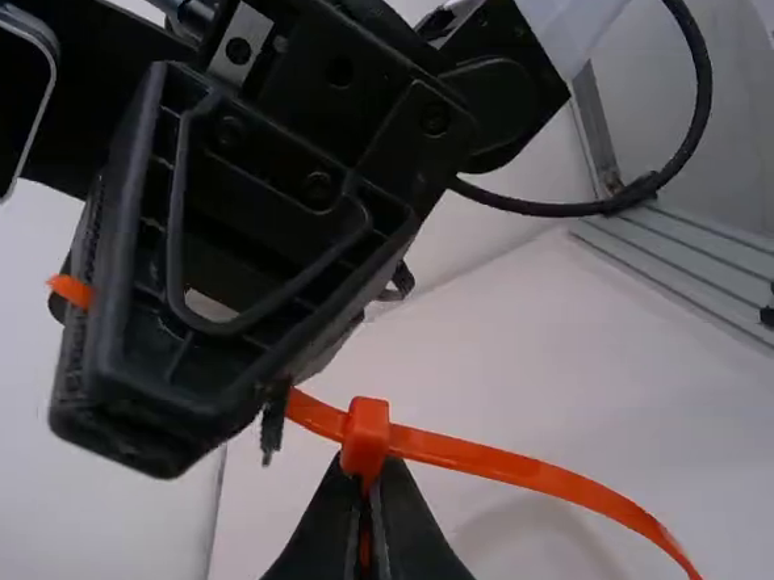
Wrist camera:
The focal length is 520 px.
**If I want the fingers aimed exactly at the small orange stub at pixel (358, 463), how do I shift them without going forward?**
Shift 0.002 metres left and 0.014 metres up.

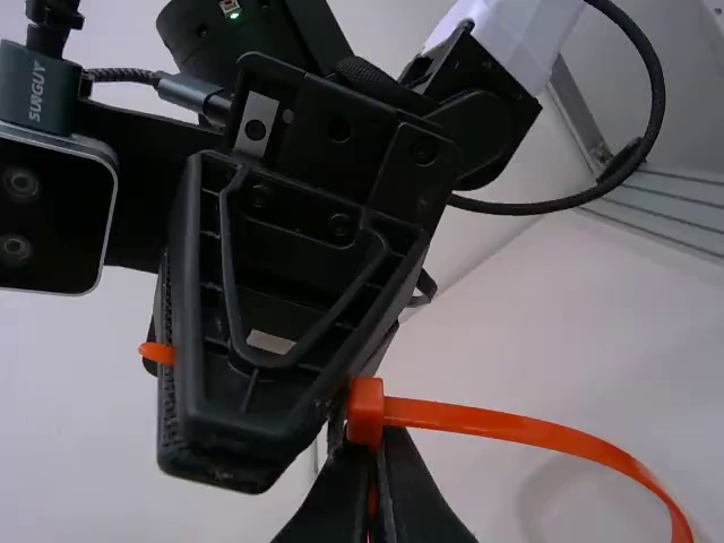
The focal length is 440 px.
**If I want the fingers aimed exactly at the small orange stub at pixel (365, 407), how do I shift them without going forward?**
Shift 0.002 metres left and 0.017 metres up.

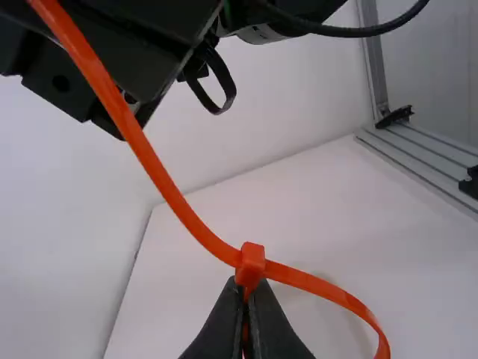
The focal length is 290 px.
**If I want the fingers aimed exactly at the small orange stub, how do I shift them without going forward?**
Shift 0.001 metres right and 0.014 metres up.

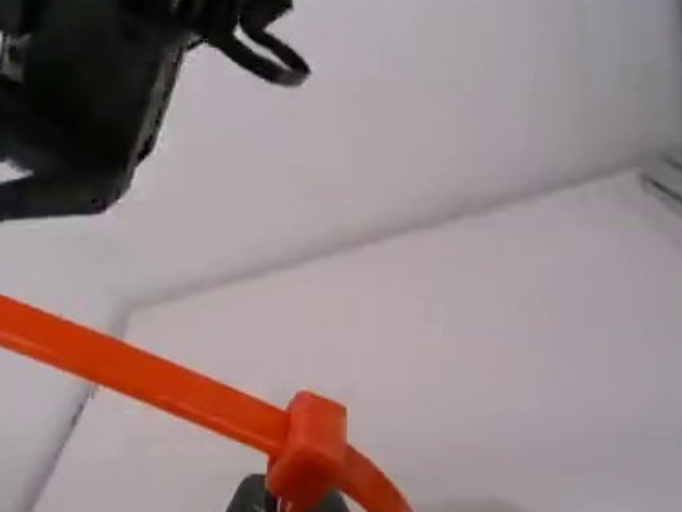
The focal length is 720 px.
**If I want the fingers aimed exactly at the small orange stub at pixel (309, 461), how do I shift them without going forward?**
Shift 0.003 metres right and 0.015 metres up.

